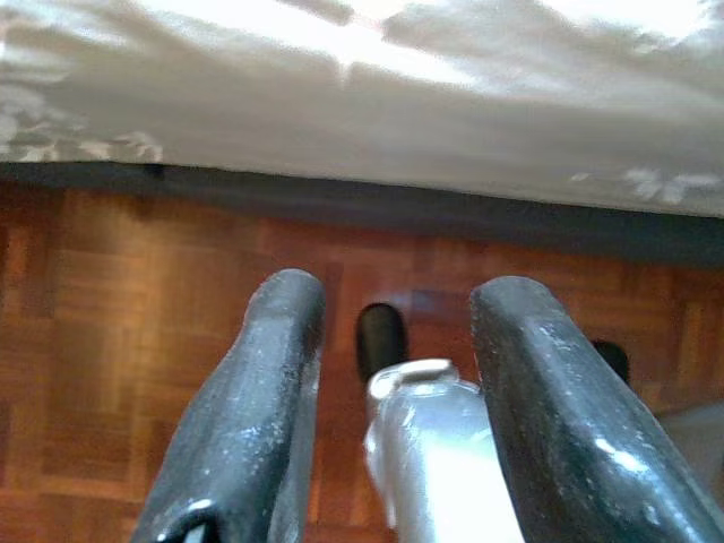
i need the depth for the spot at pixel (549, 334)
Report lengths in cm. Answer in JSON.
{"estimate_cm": 7.2}
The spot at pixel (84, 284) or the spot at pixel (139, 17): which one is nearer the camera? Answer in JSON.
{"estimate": "spot at pixel (139, 17)"}
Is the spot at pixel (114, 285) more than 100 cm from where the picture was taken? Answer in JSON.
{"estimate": false}
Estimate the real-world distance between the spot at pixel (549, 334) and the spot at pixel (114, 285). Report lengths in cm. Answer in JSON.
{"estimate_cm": 69.2}
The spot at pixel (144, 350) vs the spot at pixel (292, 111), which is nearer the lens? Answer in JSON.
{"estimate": "spot at pixel (292, 111)"}
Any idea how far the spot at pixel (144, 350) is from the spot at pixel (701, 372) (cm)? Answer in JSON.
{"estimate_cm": 82.9}
